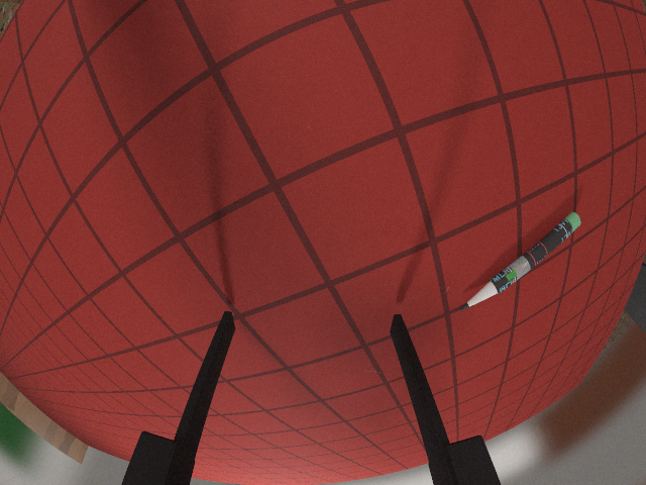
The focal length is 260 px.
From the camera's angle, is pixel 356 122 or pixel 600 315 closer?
pixel 356 122

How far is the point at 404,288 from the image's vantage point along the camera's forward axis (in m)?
0.130

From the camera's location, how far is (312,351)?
151 mm

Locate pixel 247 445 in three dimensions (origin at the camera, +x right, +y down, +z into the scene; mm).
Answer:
(-95, 256, 248)

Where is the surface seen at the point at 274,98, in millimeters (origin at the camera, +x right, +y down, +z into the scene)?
(-18, -54, 86)

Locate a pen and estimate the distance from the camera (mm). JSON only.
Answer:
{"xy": [527, 260], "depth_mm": 116}

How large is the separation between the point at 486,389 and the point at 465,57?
0.287m

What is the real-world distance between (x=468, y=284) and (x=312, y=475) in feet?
1.561

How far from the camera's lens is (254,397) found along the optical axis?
0.180 m

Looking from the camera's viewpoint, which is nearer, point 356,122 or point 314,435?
point 356,122

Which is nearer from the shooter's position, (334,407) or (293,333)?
(293,333)

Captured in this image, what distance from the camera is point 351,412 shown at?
19.8cm

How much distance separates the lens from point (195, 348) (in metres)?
0.150

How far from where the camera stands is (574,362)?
0.225 meters

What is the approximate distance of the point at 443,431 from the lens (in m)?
0.066

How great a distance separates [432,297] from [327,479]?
0.516 m

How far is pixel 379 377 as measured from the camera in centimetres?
16.9

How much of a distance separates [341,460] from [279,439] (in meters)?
0.138
